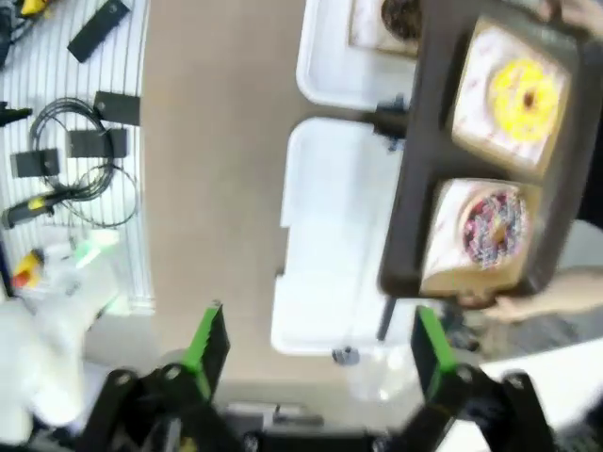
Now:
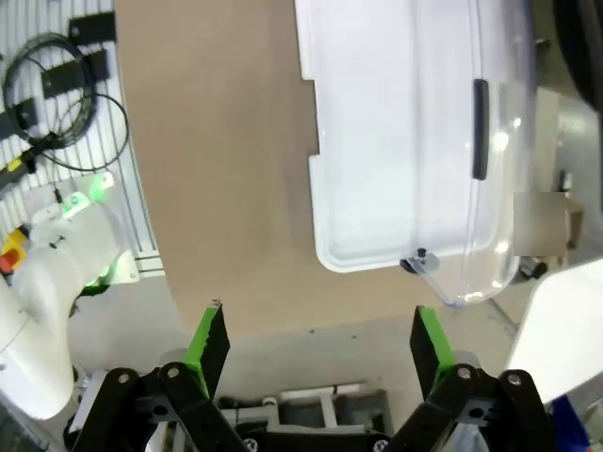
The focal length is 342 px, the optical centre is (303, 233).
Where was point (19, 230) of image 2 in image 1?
[32, 254]
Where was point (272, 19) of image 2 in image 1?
[266, 166]
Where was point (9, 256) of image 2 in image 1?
[22, 276]
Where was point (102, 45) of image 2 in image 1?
[123, 126]
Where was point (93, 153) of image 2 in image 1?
[105, 213]
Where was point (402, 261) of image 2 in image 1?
[333, 352]
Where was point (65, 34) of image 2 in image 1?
[91, 106]
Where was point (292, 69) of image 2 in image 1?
[274, 208]
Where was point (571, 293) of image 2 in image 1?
hidden
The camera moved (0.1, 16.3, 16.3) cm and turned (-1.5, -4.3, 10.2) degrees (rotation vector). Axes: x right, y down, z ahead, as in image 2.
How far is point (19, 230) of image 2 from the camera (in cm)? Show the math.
Match in image 1: (32, 254)
Lens distortion: too large to triangulate
Estimated depth: about 57.3 cm
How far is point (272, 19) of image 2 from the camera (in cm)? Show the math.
Match in image 1: (266, 166)
Lens distortion: too large to triangulate
Estimated depth: about 37.9 cm
